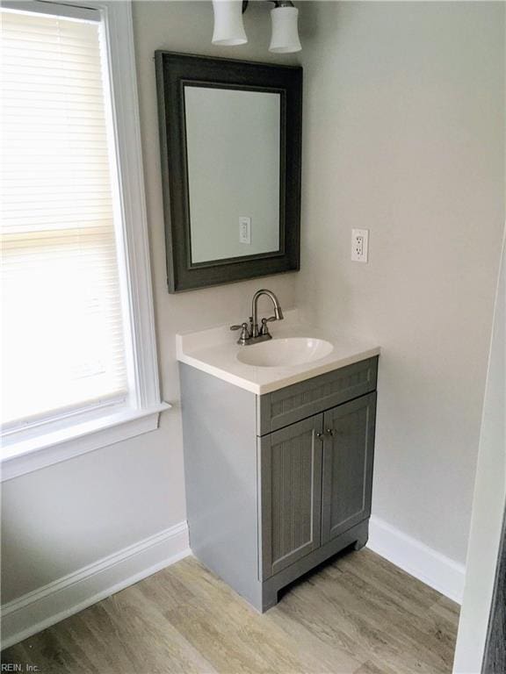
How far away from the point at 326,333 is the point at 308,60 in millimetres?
1088

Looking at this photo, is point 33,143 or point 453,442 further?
point 453,442

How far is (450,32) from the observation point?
1735 mm

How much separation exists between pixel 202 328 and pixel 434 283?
88cm

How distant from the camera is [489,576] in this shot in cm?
98

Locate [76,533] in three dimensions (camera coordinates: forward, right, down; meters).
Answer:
(2.01, -0.64, 0.71)

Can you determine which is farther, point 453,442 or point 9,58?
point 453,442

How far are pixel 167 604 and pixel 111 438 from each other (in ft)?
2.20

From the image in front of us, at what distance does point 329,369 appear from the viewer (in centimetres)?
201

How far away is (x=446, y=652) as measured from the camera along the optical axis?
6.12ft

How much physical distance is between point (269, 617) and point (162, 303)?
1216 millimetres

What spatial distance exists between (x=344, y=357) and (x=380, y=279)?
0.34 m

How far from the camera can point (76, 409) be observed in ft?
6.47

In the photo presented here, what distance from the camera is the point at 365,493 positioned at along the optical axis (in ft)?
7.62

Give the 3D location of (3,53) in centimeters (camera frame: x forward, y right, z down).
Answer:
(157, -71, -80)

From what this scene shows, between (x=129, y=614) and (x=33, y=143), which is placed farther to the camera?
(x=129, y=614)

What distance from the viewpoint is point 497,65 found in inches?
65.0

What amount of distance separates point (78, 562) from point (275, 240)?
146 cm

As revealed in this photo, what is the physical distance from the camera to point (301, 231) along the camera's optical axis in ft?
7.84

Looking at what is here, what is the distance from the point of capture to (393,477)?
7.41ft

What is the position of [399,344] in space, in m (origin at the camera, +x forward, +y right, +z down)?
(2.12, 0.56, 0.03)
